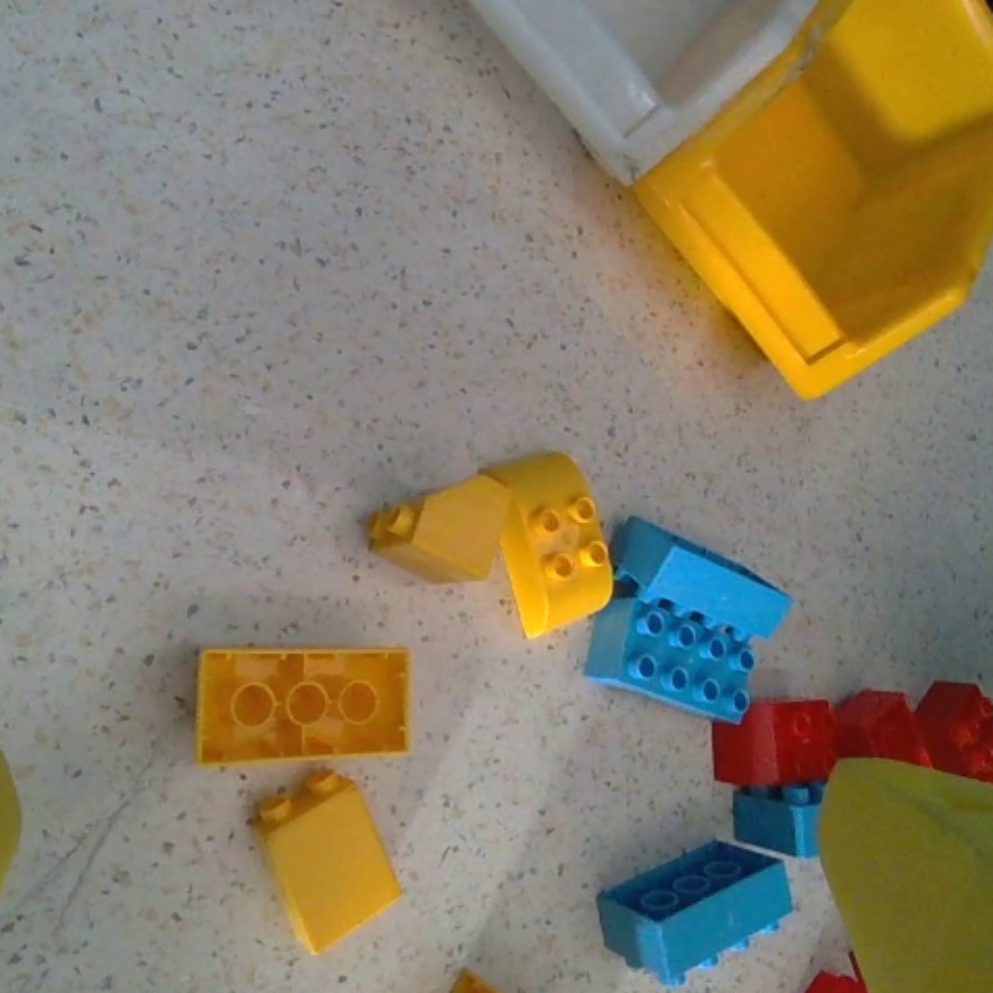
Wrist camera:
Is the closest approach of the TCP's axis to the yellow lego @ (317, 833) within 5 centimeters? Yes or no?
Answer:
No.
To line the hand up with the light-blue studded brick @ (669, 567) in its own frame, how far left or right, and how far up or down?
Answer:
To line the gripper up with the light-blue studded brick @ (669, 567) in its own frame, it should move 9.0 centimeters right and 7.9 centimeters down.
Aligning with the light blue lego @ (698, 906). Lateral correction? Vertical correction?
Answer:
The offset is 9.7 centimeters right and 17.5 centimeters down.
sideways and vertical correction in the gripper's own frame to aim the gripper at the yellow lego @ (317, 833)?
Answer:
Aligning the claw with the yellow lego @ (317, 833) in the end effector's frame takes 2.8 centimeters left and 12.1 centimeters down.
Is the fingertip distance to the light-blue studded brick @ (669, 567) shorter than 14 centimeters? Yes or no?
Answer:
No.
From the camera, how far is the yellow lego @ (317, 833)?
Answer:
The depth is 23.5 centimeters.
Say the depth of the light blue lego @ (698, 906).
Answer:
Roughly 27.3 centimeters.
